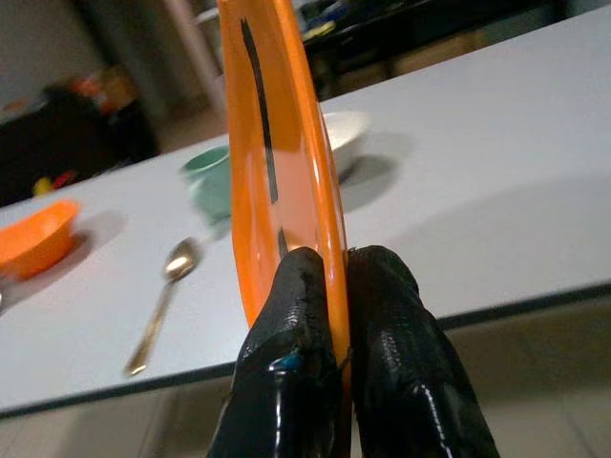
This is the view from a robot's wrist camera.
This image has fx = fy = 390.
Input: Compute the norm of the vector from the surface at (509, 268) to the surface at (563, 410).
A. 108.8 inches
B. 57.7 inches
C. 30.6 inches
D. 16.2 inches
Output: C.
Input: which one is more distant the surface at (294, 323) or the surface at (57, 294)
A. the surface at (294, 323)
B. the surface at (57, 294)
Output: B.
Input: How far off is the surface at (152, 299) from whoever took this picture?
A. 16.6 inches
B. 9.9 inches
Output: A.
